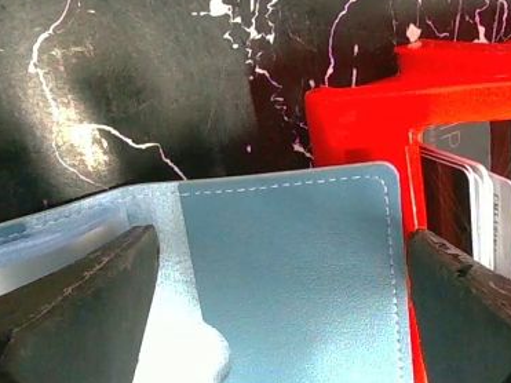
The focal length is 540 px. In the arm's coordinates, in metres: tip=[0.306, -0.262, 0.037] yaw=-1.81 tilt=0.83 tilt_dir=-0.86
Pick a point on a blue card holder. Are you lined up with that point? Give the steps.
Blue card holder: pixel (291, 255)
Spot straight below the gripper: (278, 240)
Offset right in the picture ≈ 0.002 m
Offset up in the picture ≈ -0.004 m
Picture right, in the arm's axes = (cos(yaw), sin(yaw)) = (cos(-1.81), sin(-1.81)) = (-0.237, -0.972)
Picture up, in the arm's axes = (-sin(yaw), cos(yaw)) = (0.972, -0.237)
Move = offset right × picture right + offset up × picture up = 0.002 × (-0.237, -0.972) + (-0.004) × (0.972, -0.237) = (-0.004, -0.001) m
Goal = tip + move = (0.306, -0.262) + (-0.004, -0.001) = (0.302, -0.263) m
Length of the move = √((-0.004)² + (-0.001)²) = 0.004 m
Lined up (within 0.02 m)? 0.004 < 0.02, so yes
